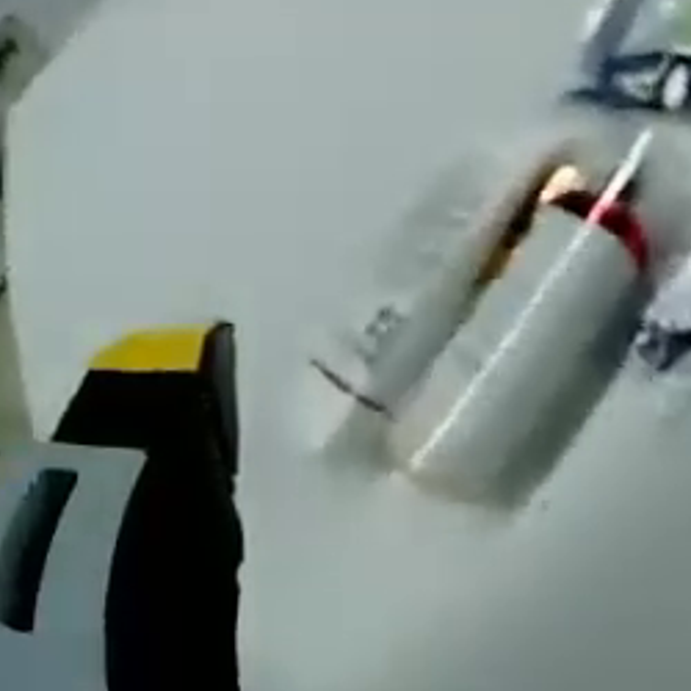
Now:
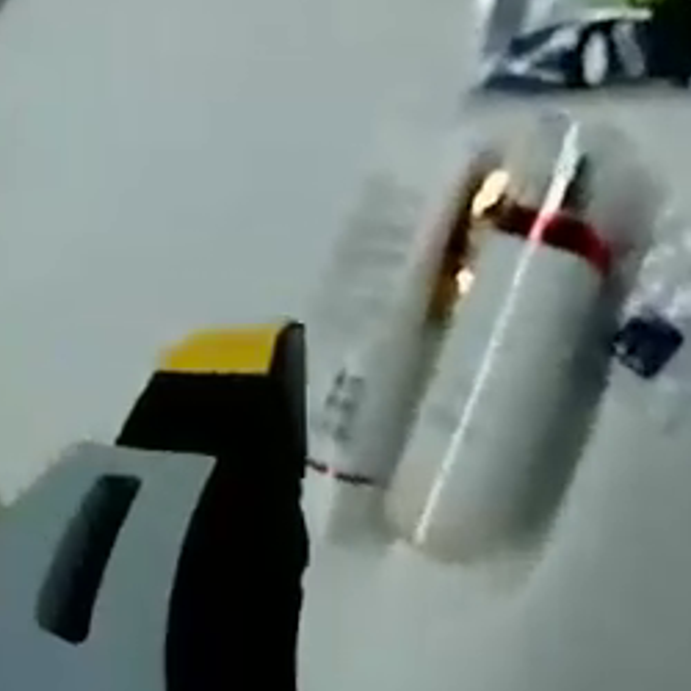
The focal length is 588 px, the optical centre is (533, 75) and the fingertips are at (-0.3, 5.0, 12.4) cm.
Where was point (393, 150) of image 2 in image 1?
[480, 139]
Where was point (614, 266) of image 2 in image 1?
[650, 266]
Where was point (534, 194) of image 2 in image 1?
[597, 185]
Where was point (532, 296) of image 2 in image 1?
[579, 269]
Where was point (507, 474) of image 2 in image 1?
[514, 425]
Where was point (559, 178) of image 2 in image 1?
[621, 173]
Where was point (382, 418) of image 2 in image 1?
[413, 355]
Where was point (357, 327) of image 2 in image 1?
[410, 277]
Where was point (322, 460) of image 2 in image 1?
[347, 381]
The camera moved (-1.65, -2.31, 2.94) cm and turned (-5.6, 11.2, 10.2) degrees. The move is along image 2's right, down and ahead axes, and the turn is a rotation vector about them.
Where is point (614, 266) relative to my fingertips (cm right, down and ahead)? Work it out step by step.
In image 1: (650, 266)
Lens distortion: small
Without the rotation = (650, 266) rotated by (5.6, -11.2, -10.2) degrees = (558, 188)
Shift in y = 188 - 266 = -78 px
Pixels from centre = 188 - 75 = 113 px
Depth = (focal length * move down - pixels from centre * move ahead) / shift = (588 * (-2.31) - 113 * 2.94) / (-78) = (-1358.28 - 332.22) / (-78) = -1690.5 / (-78) = 21.7 cm
Right of the camera ~ 3.2 cm
Down from the camera ~ 7.4 cm
From the fingertips = (right, down, depth) - fingertips = (3.2, 7.4, 21.7) - (-0.3, 5.0, 12.4) = (3.5, 2.4, 9.3) cm
If I closed now, would that point be between the fingertips? no
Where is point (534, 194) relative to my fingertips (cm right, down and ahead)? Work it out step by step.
In image 1: (597, 185)
Lens distortion: small
Without the rotation = (597, 185) rotated by (5.6, -11.2, -10.2) degrees = (495, 123)
Shift in y = 123 - 194 = -71 px
Pixels from centre = 123 - 75 = 48 px
Depth = (focal length * move down - pixels from centre * move ahead) / shift = (588 * (-2.31) - 48 * 2.94) / (-71) = (-1358.28 - 141.12) / (-71) = -1499.4 / (-71) = 21.1 cm
Right of the camera = (x - centre x) * depth / focal length = (534 - 533) * 21.1 / 588 = 0.0 cm
Down from the camera = (y - centre y) * depth / focal length = (194 - 75) * 21.1 / 588 = 4.3 cm
From the fingertips = (right, down, depth) - fingertips = (0.0, 4.3, 21.1) - (-0.3, 5.0, 12.4) = (0.3, -0.7, 8.7) cm
If I closed now, would that point be between the fingertips? no
